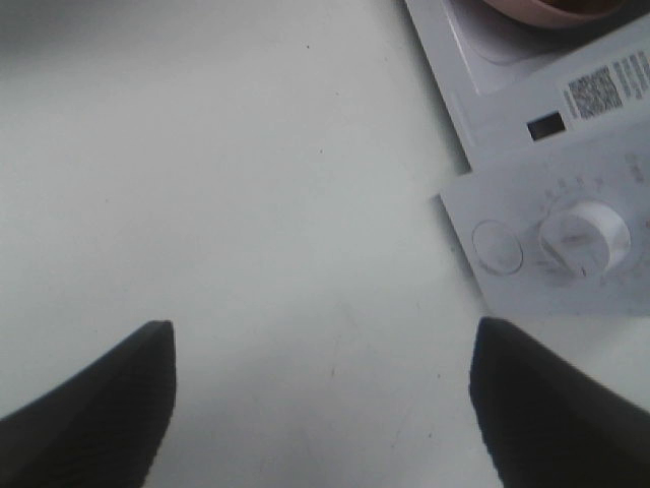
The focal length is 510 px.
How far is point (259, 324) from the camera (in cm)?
28.5
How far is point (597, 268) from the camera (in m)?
0.242
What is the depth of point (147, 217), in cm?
26.9
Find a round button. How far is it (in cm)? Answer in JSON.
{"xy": [498, 247], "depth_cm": 31.0}
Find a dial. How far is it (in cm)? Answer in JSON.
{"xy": [584, 237], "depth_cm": 24.0}
